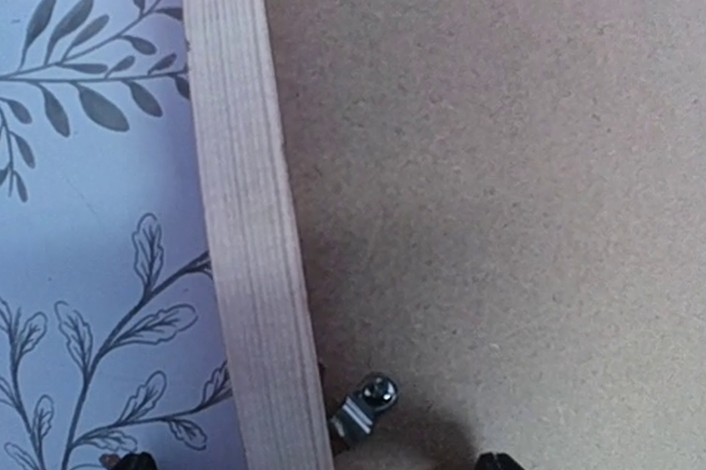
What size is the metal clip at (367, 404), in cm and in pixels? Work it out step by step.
Actual span ≈ 1.6 cm
Endpoints: (340, 438), (389, 378)
Span in pixels = √((389 − 340)² + (438 − 378)²) = 77 px
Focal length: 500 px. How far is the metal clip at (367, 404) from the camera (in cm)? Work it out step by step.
Depth = focal length × actual span ÷ span in pixels = 500 × 1.6 ÷ 77 = 10.4 cm
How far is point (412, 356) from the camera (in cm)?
10.2
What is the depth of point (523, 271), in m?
0.11
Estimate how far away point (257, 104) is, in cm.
8.8
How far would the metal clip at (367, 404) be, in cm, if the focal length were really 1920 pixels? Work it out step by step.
Depth = focal length × actual span ÷ span in pixels = 1920 × 1.6 ÷ 77 = 39.9 cm
